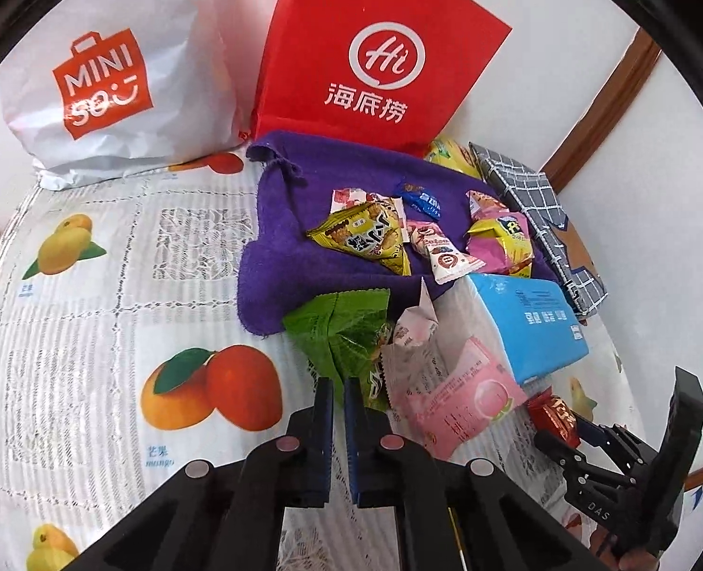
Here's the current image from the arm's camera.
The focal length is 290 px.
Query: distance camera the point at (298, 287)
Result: 16.2cm.
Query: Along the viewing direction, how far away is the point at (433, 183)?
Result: 37.7cm.
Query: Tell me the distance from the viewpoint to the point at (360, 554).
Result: 10.6cm.
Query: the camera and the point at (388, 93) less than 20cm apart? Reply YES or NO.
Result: NO.
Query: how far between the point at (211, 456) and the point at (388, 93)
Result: 36.4cm.
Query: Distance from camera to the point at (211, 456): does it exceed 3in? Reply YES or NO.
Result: YES.
